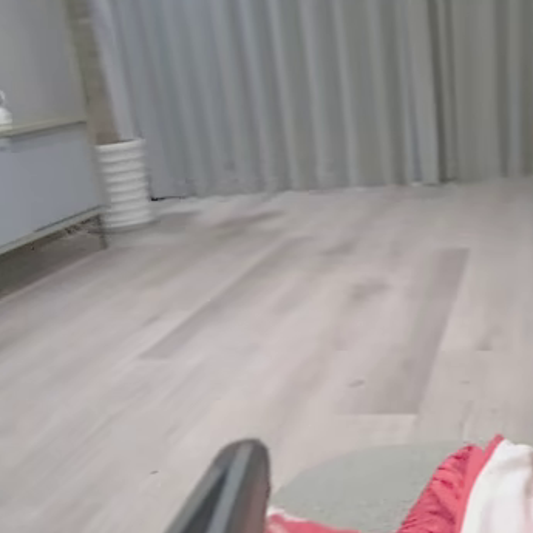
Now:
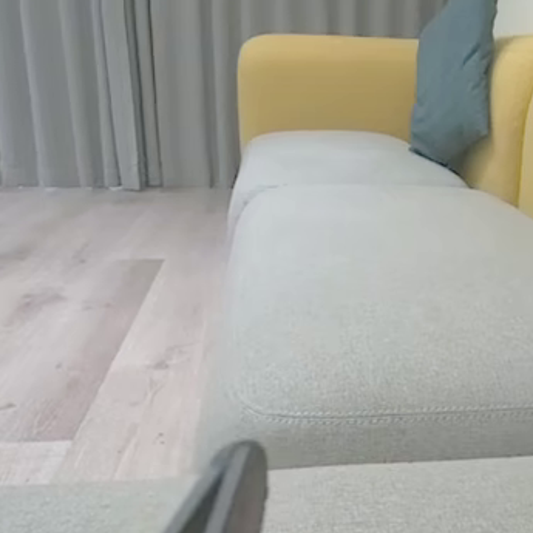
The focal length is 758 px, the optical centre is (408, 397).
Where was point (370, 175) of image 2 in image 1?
out of view
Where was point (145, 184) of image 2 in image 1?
[443, 178]
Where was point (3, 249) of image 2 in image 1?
[330, 244]
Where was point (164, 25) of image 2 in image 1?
[462, 22]
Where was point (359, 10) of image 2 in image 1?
out of view
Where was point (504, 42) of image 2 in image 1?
out of view
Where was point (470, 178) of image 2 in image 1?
out of view
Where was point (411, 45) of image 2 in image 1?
out of view
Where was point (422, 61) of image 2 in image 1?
out of view
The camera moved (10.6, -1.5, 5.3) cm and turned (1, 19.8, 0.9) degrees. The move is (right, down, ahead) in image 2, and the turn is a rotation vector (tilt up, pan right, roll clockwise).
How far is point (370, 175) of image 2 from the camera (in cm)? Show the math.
Same point in image 1: out of view, so can't triangulate
Depth ≈ 170.6 cm
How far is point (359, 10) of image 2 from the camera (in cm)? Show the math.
Same point in image 1: out of view, so can't triangulate
Depth ≈ 338.0 cm
